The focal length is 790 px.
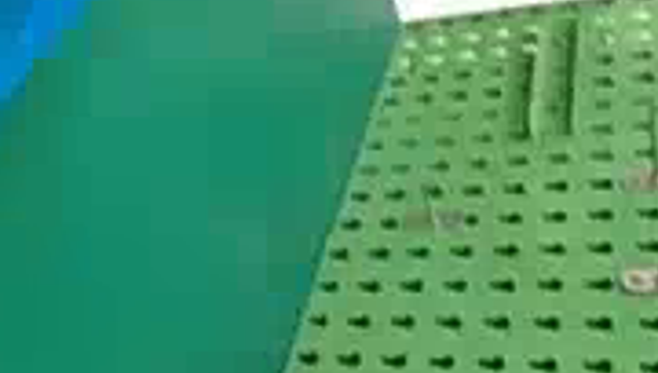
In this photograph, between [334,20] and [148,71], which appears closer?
[148,71]

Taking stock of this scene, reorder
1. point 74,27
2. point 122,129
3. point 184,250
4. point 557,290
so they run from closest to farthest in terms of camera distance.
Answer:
point 74,27, point 122,129, point 184,250, point 557,290

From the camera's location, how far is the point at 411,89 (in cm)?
115.6

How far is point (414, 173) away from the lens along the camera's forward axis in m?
1.01

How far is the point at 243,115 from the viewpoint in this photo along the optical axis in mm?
801

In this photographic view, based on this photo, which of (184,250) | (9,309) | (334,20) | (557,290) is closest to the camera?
(9,309)

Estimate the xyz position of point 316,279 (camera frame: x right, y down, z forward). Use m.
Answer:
(-0.015, 0.109, 0.922)

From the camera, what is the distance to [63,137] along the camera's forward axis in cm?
55.9

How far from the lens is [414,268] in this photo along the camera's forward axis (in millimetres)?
886

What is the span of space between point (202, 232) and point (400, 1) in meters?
0.99

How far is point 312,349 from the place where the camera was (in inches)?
33.35

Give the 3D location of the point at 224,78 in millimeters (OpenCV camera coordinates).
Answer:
(-101, -104, 770)

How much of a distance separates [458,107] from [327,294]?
350 millimetres

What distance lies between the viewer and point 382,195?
99.7cm

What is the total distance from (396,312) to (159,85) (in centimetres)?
35.7

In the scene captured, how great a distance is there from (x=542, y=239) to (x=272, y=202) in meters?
0.30

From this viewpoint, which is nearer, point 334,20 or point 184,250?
point 184,250

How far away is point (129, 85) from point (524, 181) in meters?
0.51

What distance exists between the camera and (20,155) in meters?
0.52

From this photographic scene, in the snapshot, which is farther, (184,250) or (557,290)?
(557,290)

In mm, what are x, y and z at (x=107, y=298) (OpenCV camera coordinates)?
(-164, 83, 587)

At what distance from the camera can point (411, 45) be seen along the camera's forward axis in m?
1.25

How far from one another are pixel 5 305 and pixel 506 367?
0.47m
